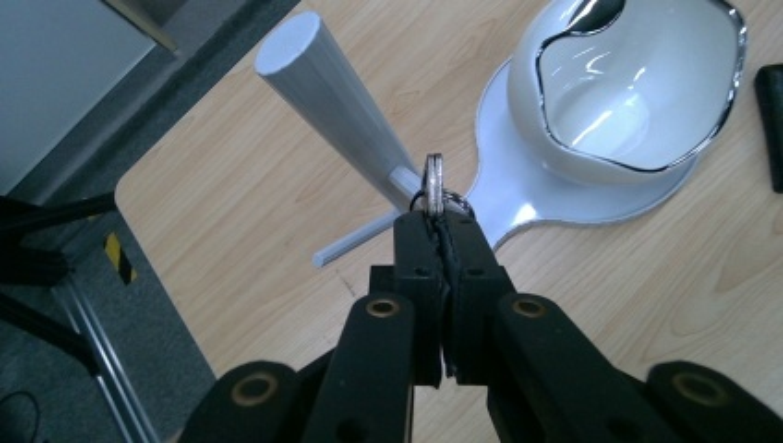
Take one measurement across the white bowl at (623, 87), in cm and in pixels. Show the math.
Actual size ≈ 13.3 cm
Opposite edges: (508, 91), (735, 91)
Apparent size = 735 − 508 = 227 px
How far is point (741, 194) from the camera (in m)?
0.285
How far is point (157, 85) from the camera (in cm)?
127.3
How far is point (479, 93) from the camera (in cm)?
35.5
